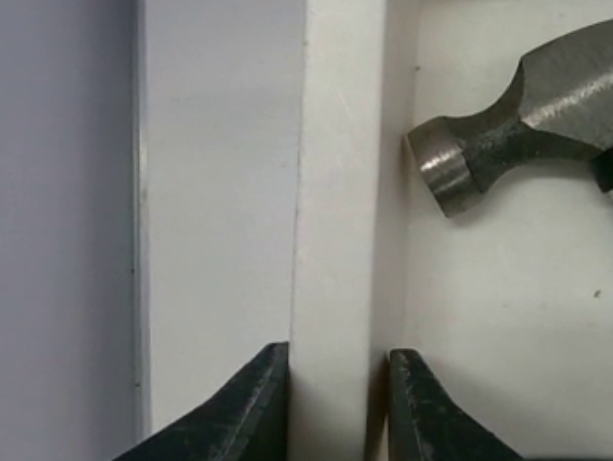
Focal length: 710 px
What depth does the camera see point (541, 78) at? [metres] Point (541, 78) sits about 0.131 m away.
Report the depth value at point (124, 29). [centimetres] About 46.3 cm.
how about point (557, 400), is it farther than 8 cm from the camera Yes
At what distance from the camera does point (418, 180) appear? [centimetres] I'd say 14.4 cm.
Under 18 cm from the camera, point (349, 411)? Yes
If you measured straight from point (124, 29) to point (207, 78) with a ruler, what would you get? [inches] That's roughly 2.8 in.
